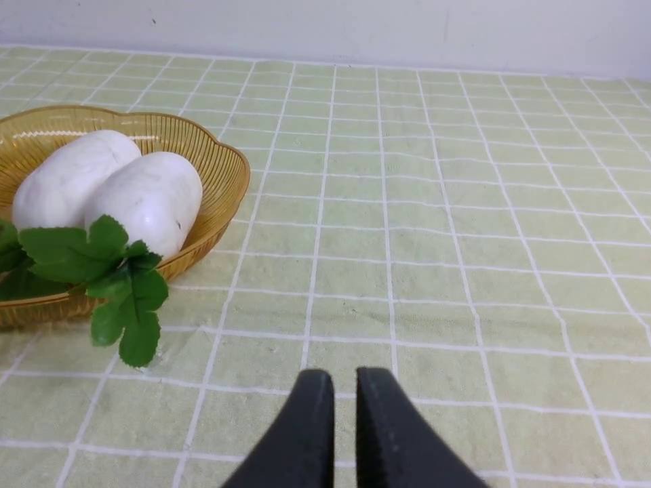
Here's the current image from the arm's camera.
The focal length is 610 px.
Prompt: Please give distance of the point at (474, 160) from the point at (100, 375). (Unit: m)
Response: 0.365

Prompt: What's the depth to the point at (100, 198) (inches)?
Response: 13.7

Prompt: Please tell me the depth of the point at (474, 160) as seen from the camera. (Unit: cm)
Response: 54.2

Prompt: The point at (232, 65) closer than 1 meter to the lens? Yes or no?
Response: yes

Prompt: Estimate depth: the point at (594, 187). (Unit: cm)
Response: 50.6

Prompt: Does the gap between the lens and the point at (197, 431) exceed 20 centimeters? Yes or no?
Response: yes

